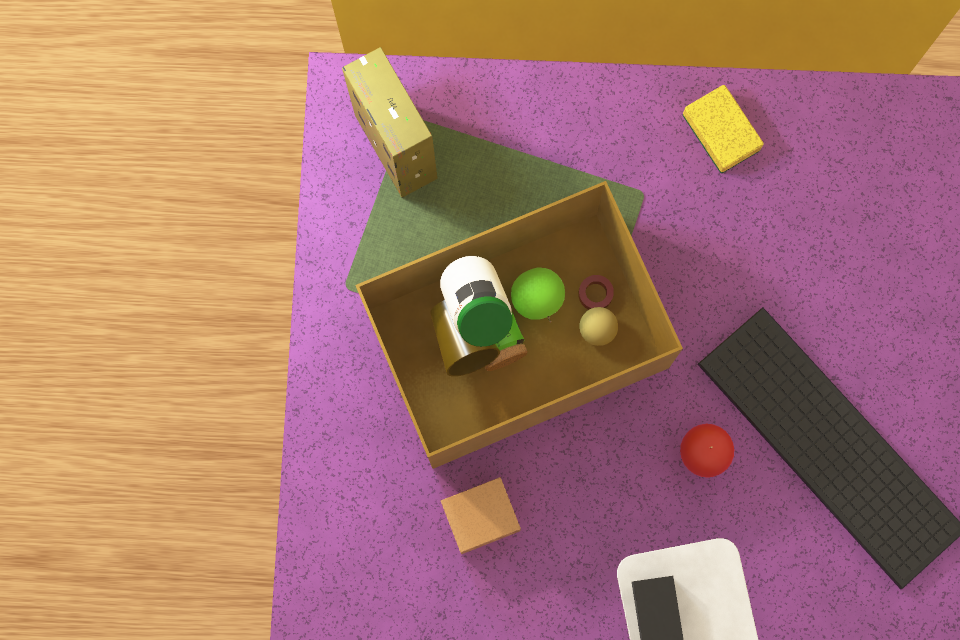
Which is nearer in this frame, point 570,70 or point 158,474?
point 570,70

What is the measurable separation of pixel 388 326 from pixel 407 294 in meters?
0.056

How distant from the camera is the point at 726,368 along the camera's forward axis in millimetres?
2272

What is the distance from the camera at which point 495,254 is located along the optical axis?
2.301 metres

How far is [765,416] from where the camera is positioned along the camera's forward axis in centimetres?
226.1

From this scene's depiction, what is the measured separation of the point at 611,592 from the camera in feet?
7.312

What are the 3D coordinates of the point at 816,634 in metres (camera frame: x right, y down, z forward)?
(0.483, 0.451, 2.215)

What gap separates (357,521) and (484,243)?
0.446m

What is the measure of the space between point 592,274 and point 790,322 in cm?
30.3

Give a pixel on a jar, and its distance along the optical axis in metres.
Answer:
[476,301], 2.066 metres

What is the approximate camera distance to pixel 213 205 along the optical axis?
3.295 m

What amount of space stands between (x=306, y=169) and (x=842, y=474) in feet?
3.012

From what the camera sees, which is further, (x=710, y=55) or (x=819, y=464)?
(x=710, y=55)

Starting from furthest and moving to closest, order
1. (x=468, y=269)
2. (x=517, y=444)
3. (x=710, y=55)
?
(x=710, y=55) > (x=517, y=444) > (x=468, y=269)

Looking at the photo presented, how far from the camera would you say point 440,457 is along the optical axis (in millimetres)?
2160

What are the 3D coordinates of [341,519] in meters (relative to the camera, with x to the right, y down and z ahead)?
(-0.202, 0.291, 2.252)

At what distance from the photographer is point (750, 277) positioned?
231.5 cm

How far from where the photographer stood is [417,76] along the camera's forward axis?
237.9cm
